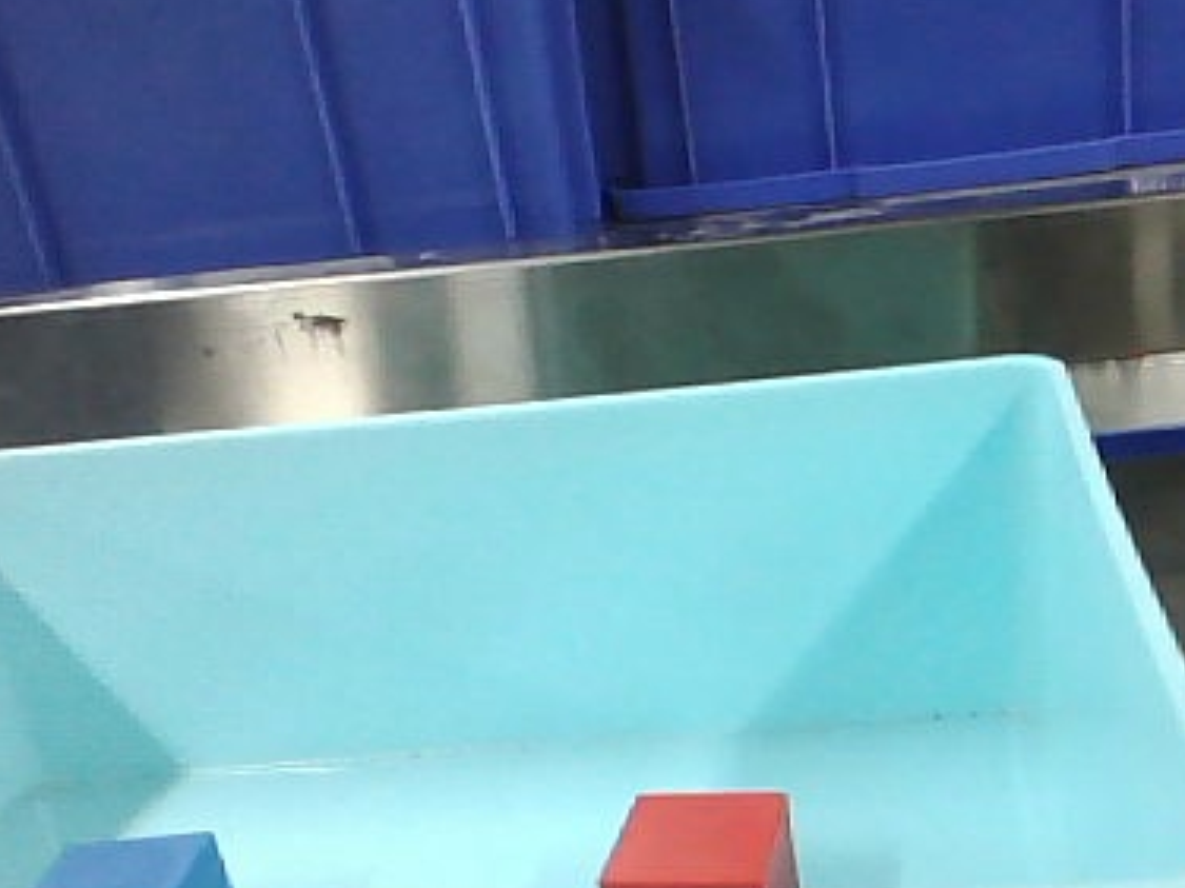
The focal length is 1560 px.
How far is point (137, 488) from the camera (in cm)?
42.6
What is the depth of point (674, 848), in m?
0.325
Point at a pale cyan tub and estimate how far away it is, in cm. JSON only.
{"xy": [1158, 715], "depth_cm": 24.5}
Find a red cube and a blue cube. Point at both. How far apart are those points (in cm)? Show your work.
Red cube: at (696, 848), depth ≈ 32.4 cm
Blue cube: at (124, 886), depth ≈ 33.8 cm
Difference in the image plane ≈ 12.4 cm
Depth difference = 33.8 − 32.4 = 1.4 cm
Distance = √(difference in the image plane² + depth difference²) = √(12.4² + 1.4²) = 12.5 cm
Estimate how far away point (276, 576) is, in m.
0.432
